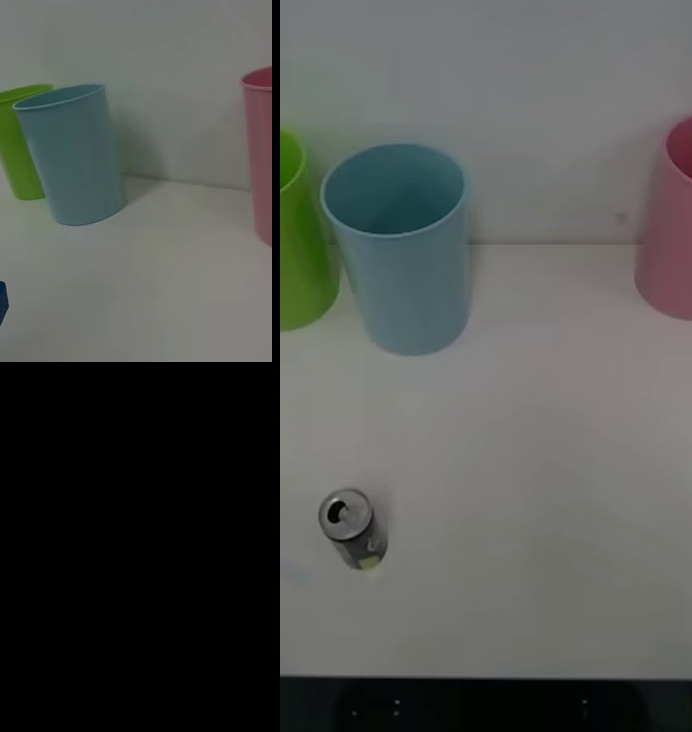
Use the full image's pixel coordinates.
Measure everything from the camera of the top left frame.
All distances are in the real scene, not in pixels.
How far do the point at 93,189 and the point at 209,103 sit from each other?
0.774 ft

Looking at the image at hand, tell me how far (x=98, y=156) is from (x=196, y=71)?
206 mm

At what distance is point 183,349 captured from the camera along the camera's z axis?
0.370 metres

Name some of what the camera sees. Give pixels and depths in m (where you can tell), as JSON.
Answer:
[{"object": "light blue bin", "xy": [74, 155], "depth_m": 0.567}, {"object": "lime green bin", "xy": [18, 139]}]

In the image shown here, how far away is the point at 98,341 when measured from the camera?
1.319ft

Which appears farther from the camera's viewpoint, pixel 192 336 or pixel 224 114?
pixel 224 114

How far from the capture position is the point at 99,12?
24.52 inches

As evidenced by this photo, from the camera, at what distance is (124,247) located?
1.812 feet

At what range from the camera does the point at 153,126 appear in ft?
2.218

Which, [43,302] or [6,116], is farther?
[6,116]

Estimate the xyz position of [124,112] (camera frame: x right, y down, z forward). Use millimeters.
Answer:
(-22, -132, 700)

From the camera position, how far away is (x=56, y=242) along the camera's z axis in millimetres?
598

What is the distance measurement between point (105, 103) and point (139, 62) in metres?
0.107

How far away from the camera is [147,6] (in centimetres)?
56.5

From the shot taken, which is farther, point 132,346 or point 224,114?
point 224,114

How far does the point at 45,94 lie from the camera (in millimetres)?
667

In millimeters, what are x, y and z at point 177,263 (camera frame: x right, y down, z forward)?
(56, 112, 490)

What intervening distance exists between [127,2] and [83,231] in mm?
379
